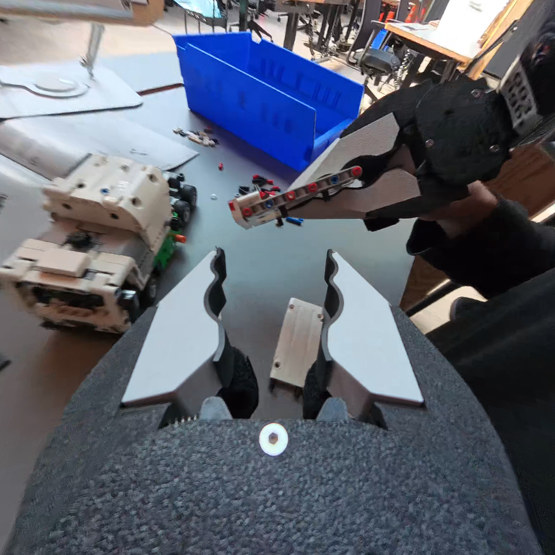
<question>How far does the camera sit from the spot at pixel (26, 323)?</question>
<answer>About 20.0 cm.</answer>
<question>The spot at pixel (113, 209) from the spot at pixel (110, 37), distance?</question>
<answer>About 366.7 cm.</answer>
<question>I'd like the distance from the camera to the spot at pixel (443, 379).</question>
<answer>About 6.6 cm.</answer>
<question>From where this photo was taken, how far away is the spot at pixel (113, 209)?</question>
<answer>About 16.9 cm.</answer>
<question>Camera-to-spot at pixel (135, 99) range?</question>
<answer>About 43.4 cm.</answer>
